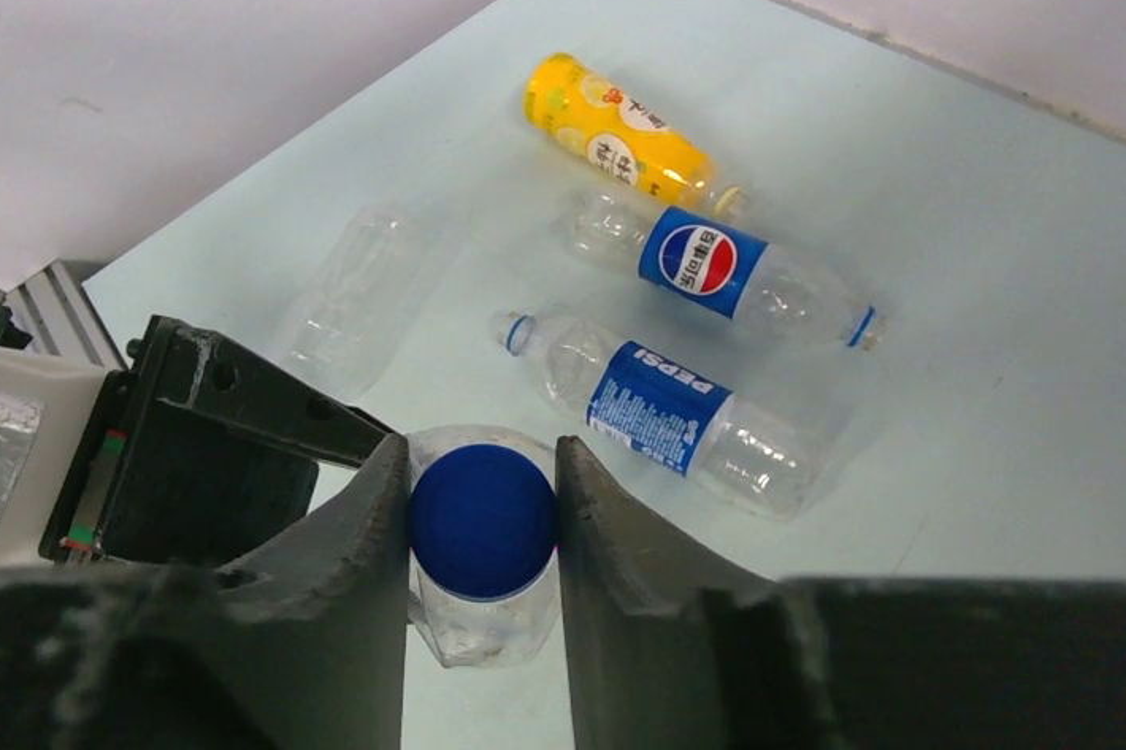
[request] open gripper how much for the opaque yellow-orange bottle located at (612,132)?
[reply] Approximately 56 millimeters
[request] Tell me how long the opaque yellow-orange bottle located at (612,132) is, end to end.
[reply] Approximately 210 millimeters
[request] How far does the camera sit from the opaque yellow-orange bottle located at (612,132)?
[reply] Approximately 544 millimeters
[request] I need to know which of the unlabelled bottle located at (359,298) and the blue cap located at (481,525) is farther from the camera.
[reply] The unlabelled bottle
